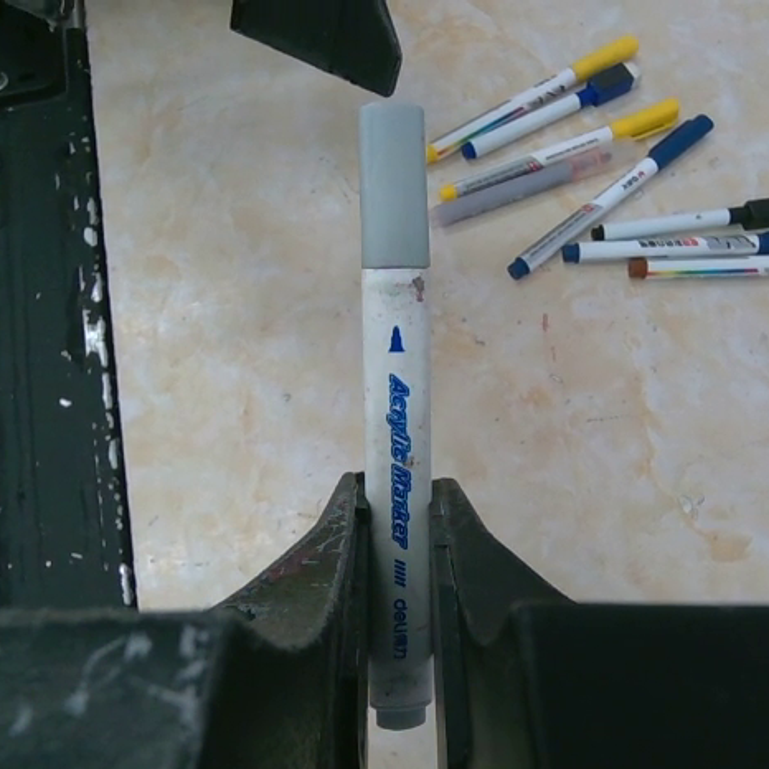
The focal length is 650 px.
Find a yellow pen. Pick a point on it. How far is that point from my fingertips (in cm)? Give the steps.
Where the fingertips would meet: at (411, 489), depth ≈ 14.9 cm
Yellow pen: at (652, 119), depth ≈ 35.2 cm
Ahead = object depth - fingertip depth = 35.2 - 14.9 = 20.3 cm
Right of the fingertips ≈ 12.7 cm
Down from the fingertips ≈ -17.4 cm
Straight-line distance = sqrt(ahead^2 + right^2 + down^2) = sqrt(20.3^2 + 12.7^2 + (-17.4)^2) = 29.6 cm
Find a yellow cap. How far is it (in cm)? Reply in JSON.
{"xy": [619, 50], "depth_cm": 36.4}
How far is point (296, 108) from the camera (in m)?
0.374
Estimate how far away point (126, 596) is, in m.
0.304
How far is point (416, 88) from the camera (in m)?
0.374
